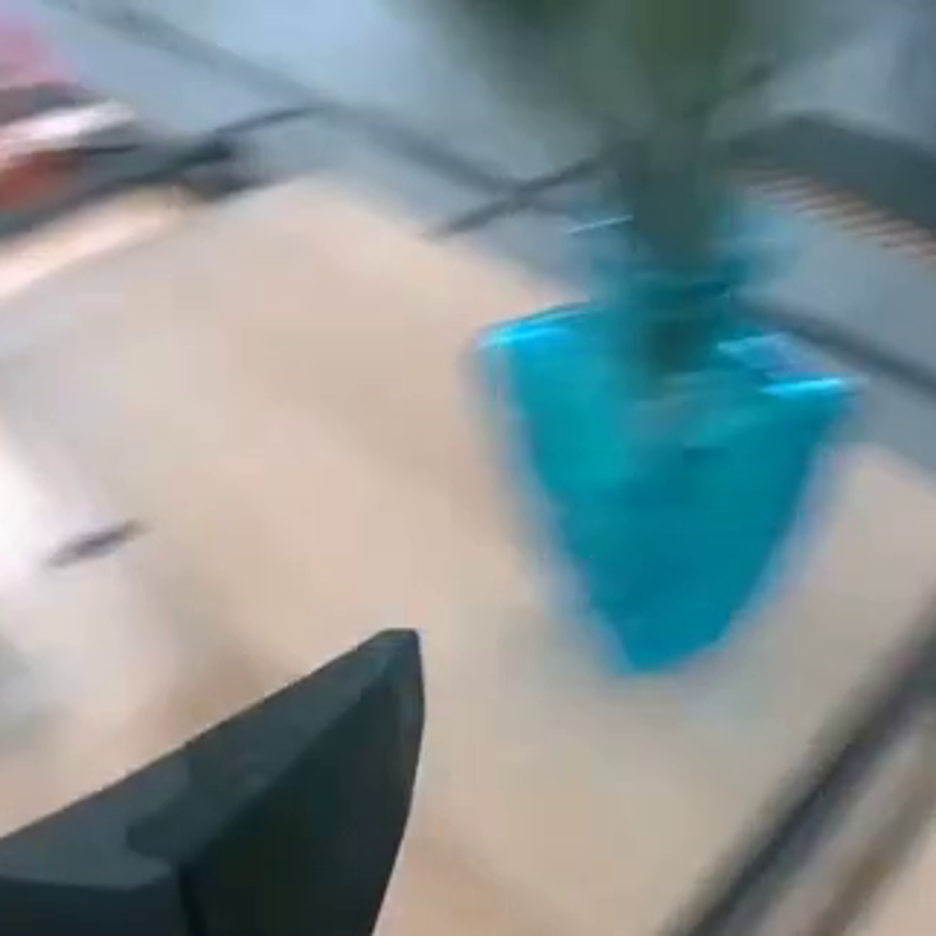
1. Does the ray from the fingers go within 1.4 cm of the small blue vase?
no
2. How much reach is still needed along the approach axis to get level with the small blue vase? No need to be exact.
16 cm in the pointing direction.
